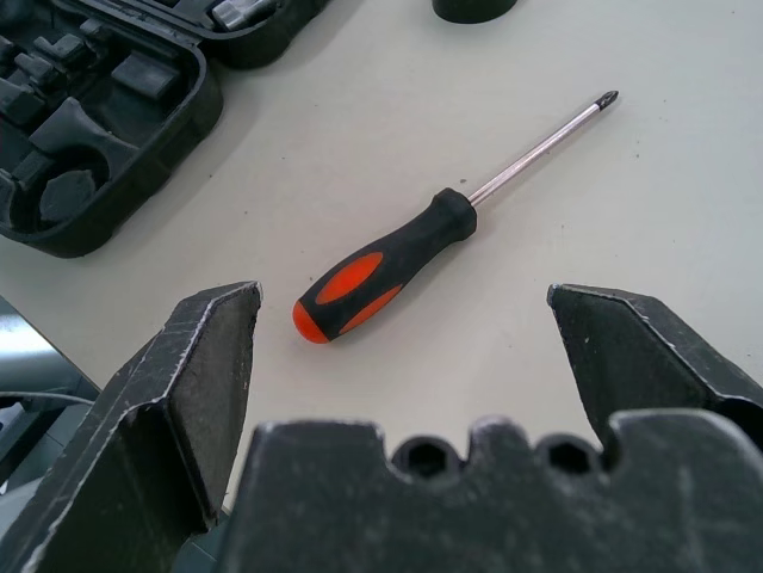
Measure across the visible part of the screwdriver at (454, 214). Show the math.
Physical span: about 18.3 cm
Edge pixels: (299, 331), (618, 92)
Span in pixels = sqrt((618 - 299)^2 + (331 - 92)^2) = 399 px
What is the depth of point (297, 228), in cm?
23.6
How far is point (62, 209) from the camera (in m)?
0.247
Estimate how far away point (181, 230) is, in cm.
24.8
